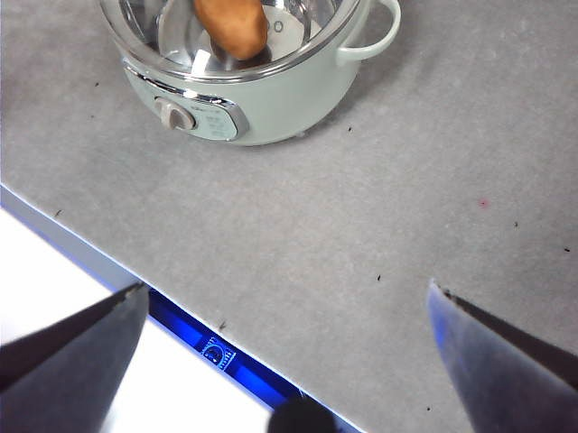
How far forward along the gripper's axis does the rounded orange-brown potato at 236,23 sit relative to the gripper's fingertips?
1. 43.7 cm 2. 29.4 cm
2
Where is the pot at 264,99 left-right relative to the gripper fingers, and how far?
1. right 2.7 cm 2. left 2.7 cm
2
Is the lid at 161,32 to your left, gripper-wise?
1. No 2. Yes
2
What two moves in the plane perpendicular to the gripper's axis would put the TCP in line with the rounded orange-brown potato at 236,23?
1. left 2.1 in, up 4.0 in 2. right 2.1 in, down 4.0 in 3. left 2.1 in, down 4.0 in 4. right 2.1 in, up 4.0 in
1
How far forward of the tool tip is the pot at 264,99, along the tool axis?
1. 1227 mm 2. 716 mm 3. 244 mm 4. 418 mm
3
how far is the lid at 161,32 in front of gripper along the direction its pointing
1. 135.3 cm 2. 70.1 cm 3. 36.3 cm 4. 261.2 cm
3
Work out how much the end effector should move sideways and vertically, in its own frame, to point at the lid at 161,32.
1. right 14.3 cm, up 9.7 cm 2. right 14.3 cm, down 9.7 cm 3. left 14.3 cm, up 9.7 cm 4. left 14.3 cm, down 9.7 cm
3
